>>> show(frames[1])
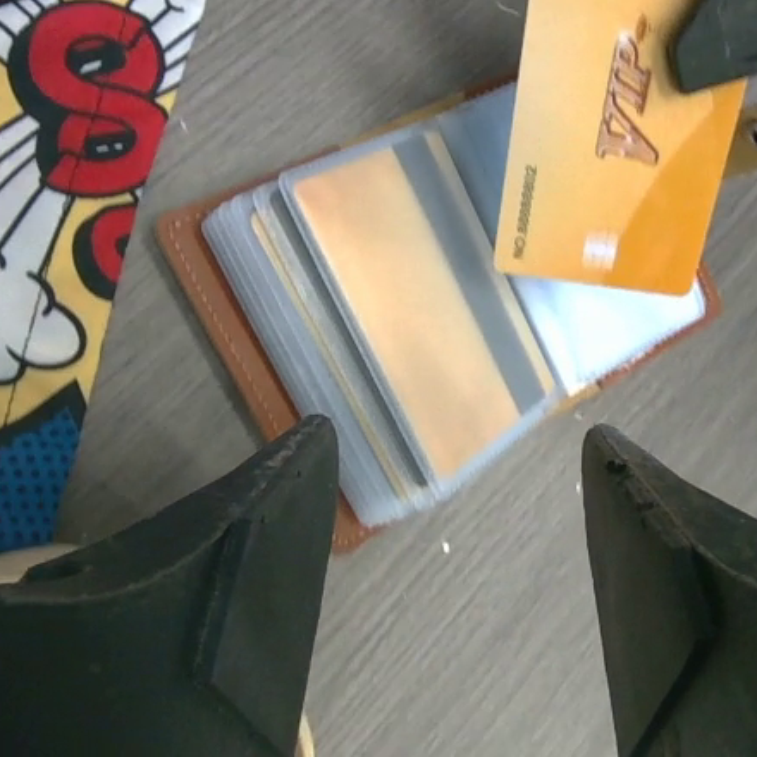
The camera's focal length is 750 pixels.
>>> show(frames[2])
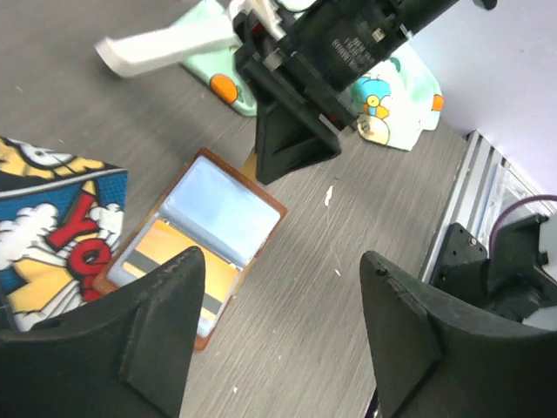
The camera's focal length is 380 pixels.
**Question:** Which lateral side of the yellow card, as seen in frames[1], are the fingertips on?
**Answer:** Left

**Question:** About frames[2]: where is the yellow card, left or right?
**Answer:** Left

